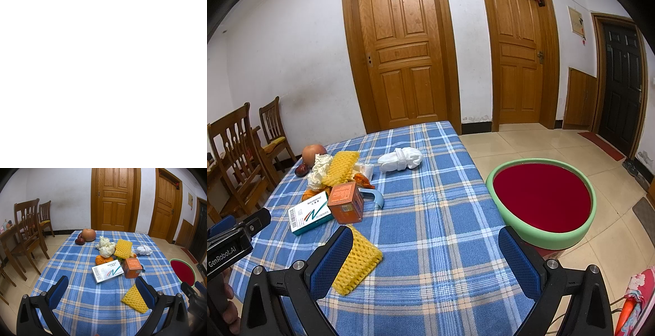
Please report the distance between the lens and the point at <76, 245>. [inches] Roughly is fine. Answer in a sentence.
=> The camera is 15 inches from the point at <76, 245>.
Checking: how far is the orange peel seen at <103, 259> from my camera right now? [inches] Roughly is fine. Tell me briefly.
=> Estimated at 11 inches.
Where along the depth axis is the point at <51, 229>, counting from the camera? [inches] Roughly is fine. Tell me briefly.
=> Roughly 60 inches.
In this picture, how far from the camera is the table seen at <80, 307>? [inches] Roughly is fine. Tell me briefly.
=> Around 6 inches.
